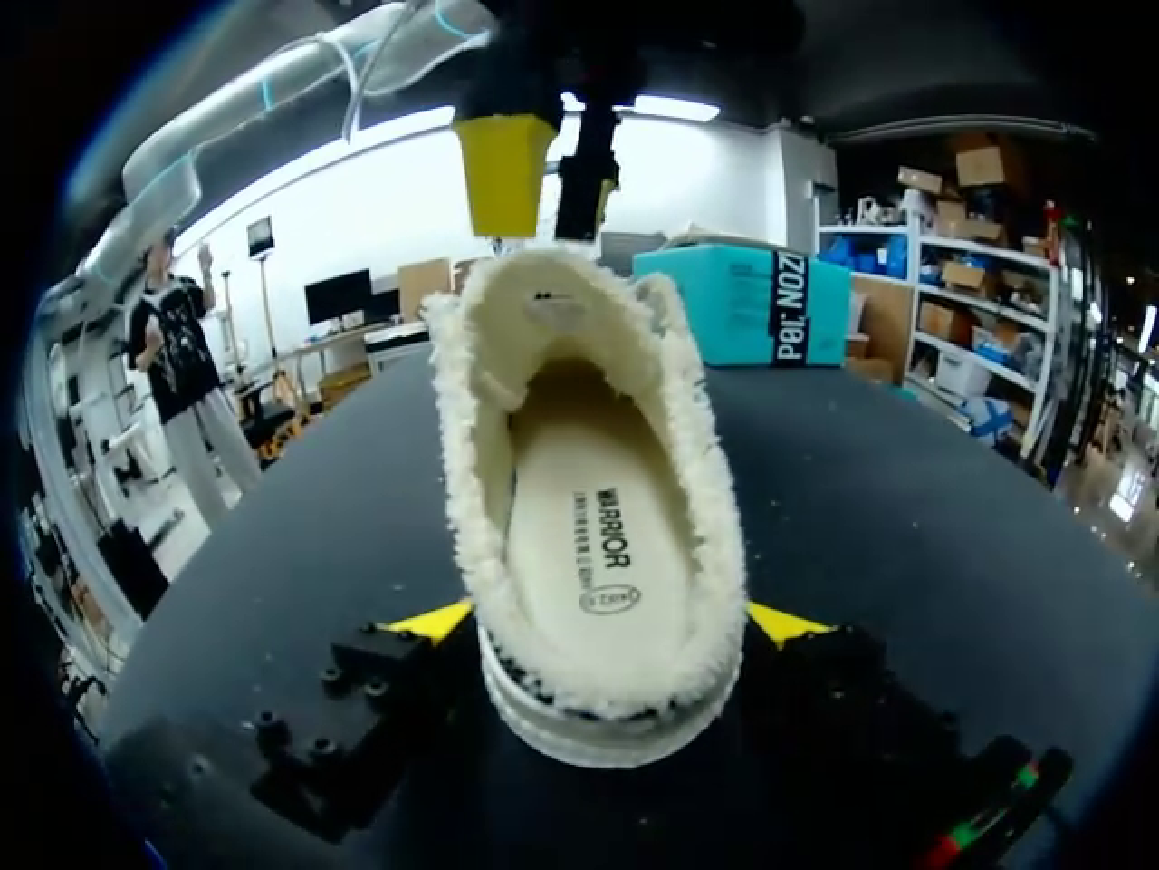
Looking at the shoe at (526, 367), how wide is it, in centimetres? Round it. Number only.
7
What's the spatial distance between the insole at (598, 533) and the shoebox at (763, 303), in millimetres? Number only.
388
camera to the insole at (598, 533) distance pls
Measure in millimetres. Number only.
125
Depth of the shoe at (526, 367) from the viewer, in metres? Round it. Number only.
0.15
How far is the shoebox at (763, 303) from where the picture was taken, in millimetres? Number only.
390
